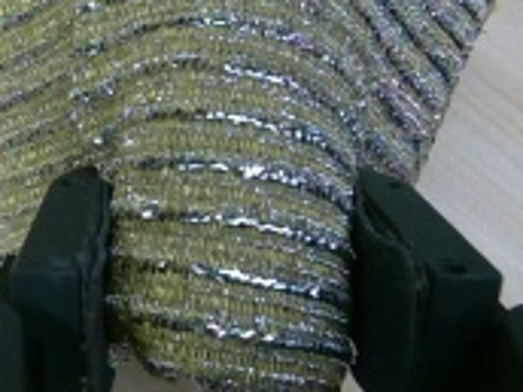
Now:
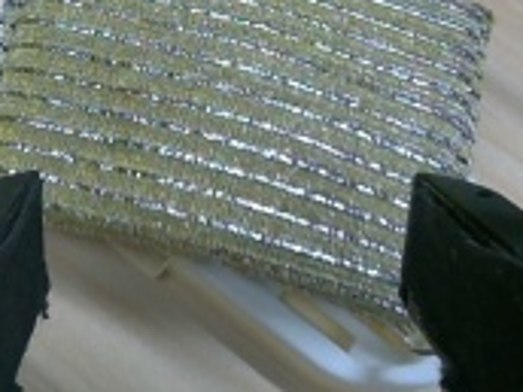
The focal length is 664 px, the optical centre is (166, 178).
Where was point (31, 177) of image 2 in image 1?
on the gripper
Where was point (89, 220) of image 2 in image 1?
moved
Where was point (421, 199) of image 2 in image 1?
on the gripper
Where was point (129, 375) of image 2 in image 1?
out of view
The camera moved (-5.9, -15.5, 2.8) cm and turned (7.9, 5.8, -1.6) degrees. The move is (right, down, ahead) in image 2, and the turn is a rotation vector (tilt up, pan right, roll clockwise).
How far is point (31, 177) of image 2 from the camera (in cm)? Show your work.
In image 1: it moves with the camera, so can't triangulate
Depth by eye: about 9.7 cm
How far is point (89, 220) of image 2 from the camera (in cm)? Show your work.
In image 1: it moved, so can't triangulate
Depth by eye: about 15.0 cm
